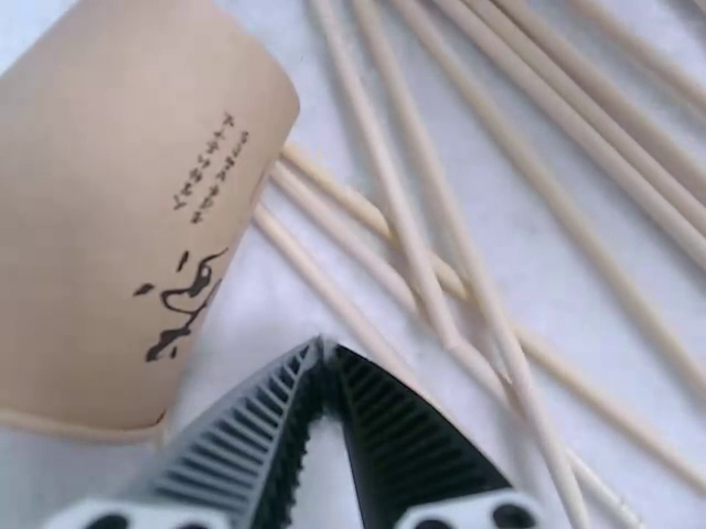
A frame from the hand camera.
What is the depth value of the spot at pixel (x=457, y=112)?
1) 19.6 centimeters 2) 13.6 centimeters
2
What depth does the camera see the spot at pixel (x=627, y=336) at?
1) 12.8 centimeters 2) 8.3 centimeters 3) 5.4 centimeters
1
So how far is the spot at pixel (x=287, y=312) from the spot at pixel (x=608, y=248)?
1) 8.5 centimeters 2) 35.5 centimeters 3) 17.4 centimeters 4) 72.4 centimeters
1
Tell me which of the spot at pixel (x=178, y=270) and the spot at pixel (x=466, y=200) sits nearer to the lens.
1) the spot at pixel (x=178, y=270) 2) the spot at pixel (x=466, y=200)
1
Where along the depth axis is the spot at pixel (x=287, y=312), counting from the camera?
1) 13.6 centimeters 2) 23.8 centimeters
1
In this photo, does the spot at pixel (x=526, y=166) lie less than 31 centimeters from the point the shot was taken from?
1) Yes 2) No
1
